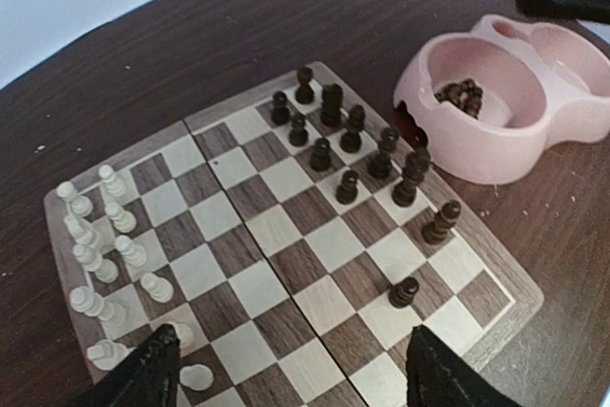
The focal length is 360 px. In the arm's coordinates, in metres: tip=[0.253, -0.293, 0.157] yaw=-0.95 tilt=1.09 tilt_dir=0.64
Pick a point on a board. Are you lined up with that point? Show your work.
Board: at (282, 272)
Where the gripper would land if lowered straight down: (299, 375)
Offset right in the picture ≈ -0.011 m
Offset up in the picture ≈ 0.067 m
Picture right, in the arm's axes = (cos(yaw), sin(yaw)) = (cos(-0.95), sin(-0.95)) = (0.582, -0.813)
Picture up, in the arm's axes = (-sin(yaw), cos(yaw)) = (0.813, 0.582)
Move = offset right × picture right + offset up × picture up = -0.011 × (0.582, -0.813) + 0.067 × (0.813, 0.582) = (0.048, 0.048) m
Goal = tip + move = (0.253, -0.293) + (0.048, 0.048) = (0.301, -0.245) m
Distance to move = √(0.048² + 0.048²) = 0.068 m
Lined up (within 0.02 m)? 0.068 ≥ 0.02, so no
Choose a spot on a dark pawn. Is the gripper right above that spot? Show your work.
Dark pawn: at (303, 93)
Where the gripper would land if lowered straight down: (299, 375)
Offset right in the picture ≈ 0.005 m
Offset up in the picture ≈ 0.224 m
Picture right, in the arm's axes = (cos(yaw), sin(yaw)) = (cos(-0.95), sin(-0.95)) = (0.582, -0.813)
Picture up, in the arm's axes = (-sin(yaw), cos(yaw)) = (0.813, 0.582)
Move = offset right × picture right + offset up × picture up = 0.005 × (0.582, -0.813) + 0.224 × (0.813, 0.582) = (0.185, 0.126) m
Goal = tip + move = (0.253, -0.293) + (0.185, 0.126) = (0.438, -0.167) m
Distance to move = √(0.185² + 0.126²) = 0.224 m
Lined up (within 0.02 m)? 0.224 ≥ 0.02, so no
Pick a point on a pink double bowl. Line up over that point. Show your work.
Pink double bowl: at (553, 89)
Where the gripper would land if lowered straight down: (299, 375)
Offset right in the picture ≈ 0.254 m
Offset up in the picture ≈ 0.221 m
Picture right, in the arm's axes = (cos(yaw), sin(yaw)) = (cos(-0.95), sin(-0.95)) = (0.582, -0.813)
Picture up, in the arm's axes = (-sin(yaw), cos(yaw)) = (0.813, 0.582)
Move = offset right × picture right + offset up × picture up = 0.254 × (0.582, -0.813) + 0.221 × (0.813, 0.582) = (0.328, -0.078) m
Goal = tip + move = (0.253, -0.293) + (0.328, -0.078) = (0.581, -0.371) m
Distance to move = √(0.328² + (-0.078)²) = 0.337 m
Lined up to begin with (within 0.02 m)? 0.337 ≥ 0.02, so no
